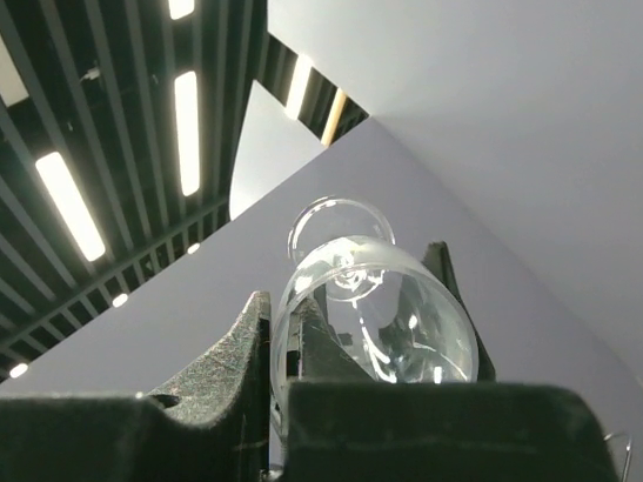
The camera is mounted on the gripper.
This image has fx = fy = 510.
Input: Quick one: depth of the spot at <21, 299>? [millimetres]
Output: 3079 millimetres
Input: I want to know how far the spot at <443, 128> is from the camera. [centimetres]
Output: 95.9 centimetres
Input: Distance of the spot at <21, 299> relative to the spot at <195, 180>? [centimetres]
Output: 129.4 centimetres
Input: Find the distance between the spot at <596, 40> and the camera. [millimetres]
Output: 628 millimetres
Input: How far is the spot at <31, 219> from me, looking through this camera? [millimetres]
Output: 2573 millimetres
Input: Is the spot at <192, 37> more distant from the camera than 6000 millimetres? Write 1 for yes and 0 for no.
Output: 0
